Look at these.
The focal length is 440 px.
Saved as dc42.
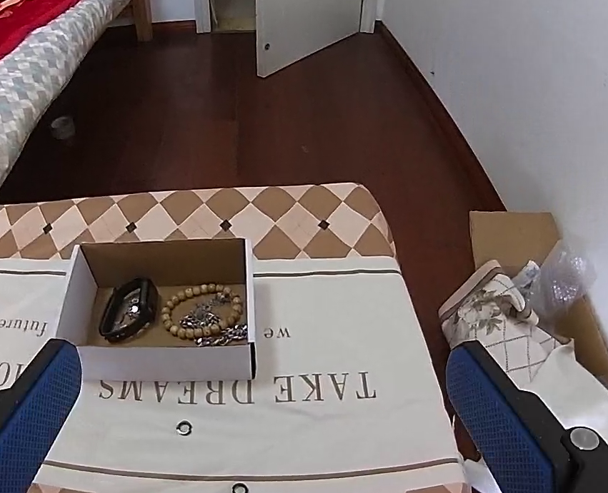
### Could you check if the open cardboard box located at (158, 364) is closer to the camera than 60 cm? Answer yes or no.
Yes

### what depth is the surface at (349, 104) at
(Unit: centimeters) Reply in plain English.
Estimated at 165.1 cm.

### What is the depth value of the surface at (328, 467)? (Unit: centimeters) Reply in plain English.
The depth is 35.7 cm.

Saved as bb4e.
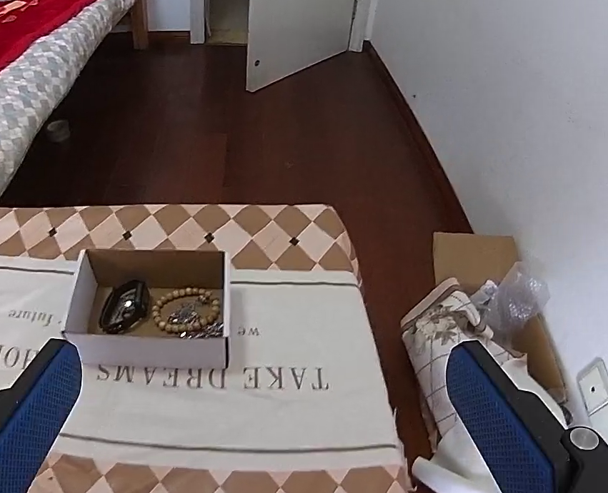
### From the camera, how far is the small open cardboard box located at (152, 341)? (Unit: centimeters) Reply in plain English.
Somewhere near 43.2 cm.

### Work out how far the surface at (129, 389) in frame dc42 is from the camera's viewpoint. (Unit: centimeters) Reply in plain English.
39.1 cm or so.

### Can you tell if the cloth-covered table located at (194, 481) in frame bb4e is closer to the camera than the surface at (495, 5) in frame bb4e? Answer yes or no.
Yes

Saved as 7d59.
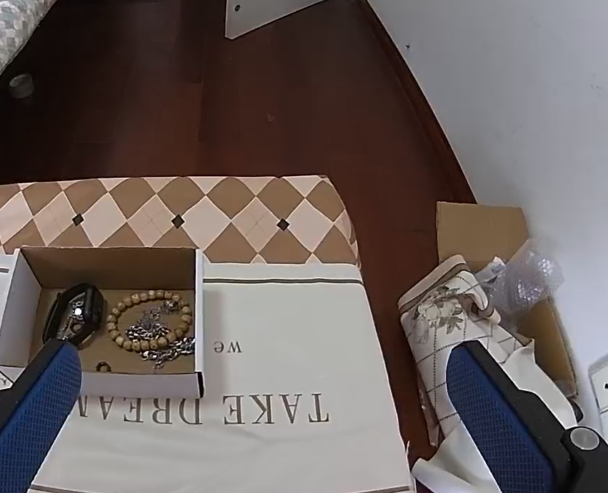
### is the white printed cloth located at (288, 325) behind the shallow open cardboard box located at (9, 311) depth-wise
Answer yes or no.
Yes

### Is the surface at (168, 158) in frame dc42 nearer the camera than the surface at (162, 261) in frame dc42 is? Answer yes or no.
No

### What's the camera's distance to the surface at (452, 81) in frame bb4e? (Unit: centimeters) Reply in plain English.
138.3 cm.

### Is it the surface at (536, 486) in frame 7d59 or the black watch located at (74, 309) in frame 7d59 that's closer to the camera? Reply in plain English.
the surface at (536, 486) in frame 7d59

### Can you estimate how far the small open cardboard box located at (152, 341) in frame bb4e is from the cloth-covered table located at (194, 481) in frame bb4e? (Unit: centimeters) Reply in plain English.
My estimate is 15.5 cm.

